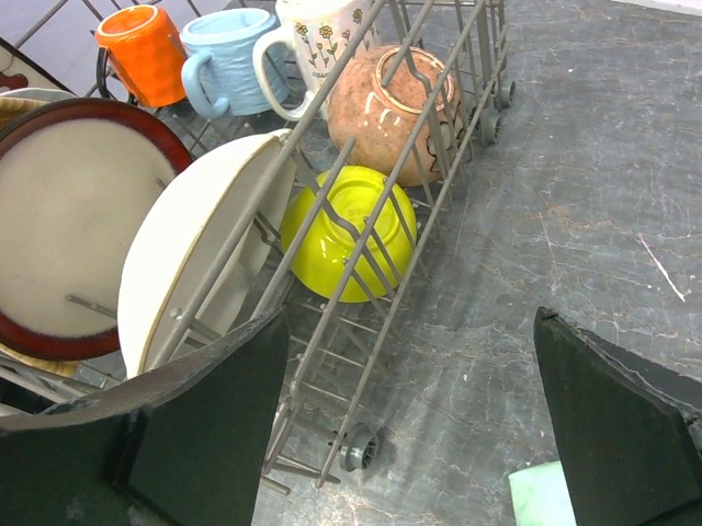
Operator: The gripper should back off from the cream three-section plate at (190,221); which way should it move sideways?
Robot: right
Operator: Which horizontal direction does the speckled tan glazed bowl at (374,112) take toward the cream three-section plate at (190,221) in this image, right or left?
Robot: left
Operator: to line up with the white patterned mug at (313,32), should the gripper go left or right?
Robot: left
Operator: From the lime-green bowl at (326,251), is the gripper toward the left or right edge of the image?
Robot: right
Operator: How does the lime-green bowl at (326,251) compare with the cream three-section plate at (190,221) in distance from the camera? Answer closer or farther.
Robot: farther
Operator: Would the fingertips go beyond being level with the speckled tan glazed bowl at (374,112) if the gripper moved 10 cm the way it points? True or false?
Robot: false
